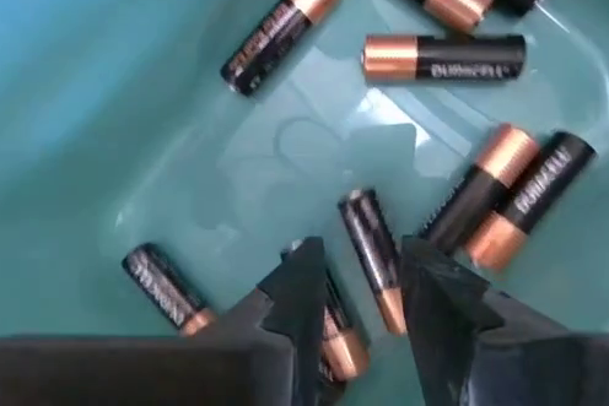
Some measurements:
Q1. If we want the Duracell battery seen at (307, 3) and the dark battery seen at (403, 57) less likely to touch, which way should the Duracell battery seen at (307, 3) be nudged sideways in the picture, right or left?
A1. left

Q2. Which side of the dark battery seen at (403, 57), right or left in the camera view, faces away from the Duracell battery seen at (307, 3)?
A2. right

